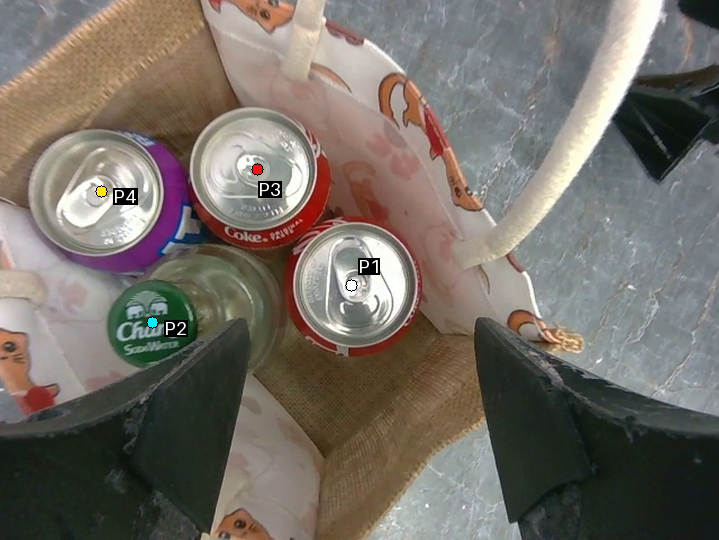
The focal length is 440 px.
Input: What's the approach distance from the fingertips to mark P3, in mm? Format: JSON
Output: {"value_mm": 72}
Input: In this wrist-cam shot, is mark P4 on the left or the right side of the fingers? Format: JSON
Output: {"value": "left"}
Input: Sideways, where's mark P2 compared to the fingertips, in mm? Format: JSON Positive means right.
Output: {"right_mm": -62}
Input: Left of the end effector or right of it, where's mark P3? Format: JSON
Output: {"value": "left"}
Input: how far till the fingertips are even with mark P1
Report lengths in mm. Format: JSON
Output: {"value_mm": 34}
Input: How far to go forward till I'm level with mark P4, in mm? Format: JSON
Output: {"value_mm": 62}
